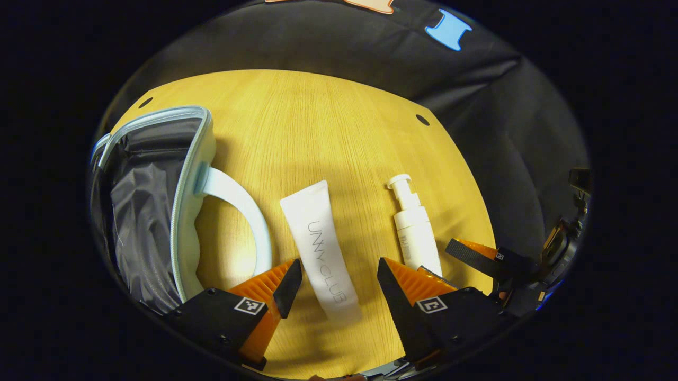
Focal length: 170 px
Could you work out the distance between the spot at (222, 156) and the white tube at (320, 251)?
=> Approx. 177 millimetres.
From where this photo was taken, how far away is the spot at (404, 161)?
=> Approx. 297 millimetres.
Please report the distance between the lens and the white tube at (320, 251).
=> Approx. 144 millimetres.
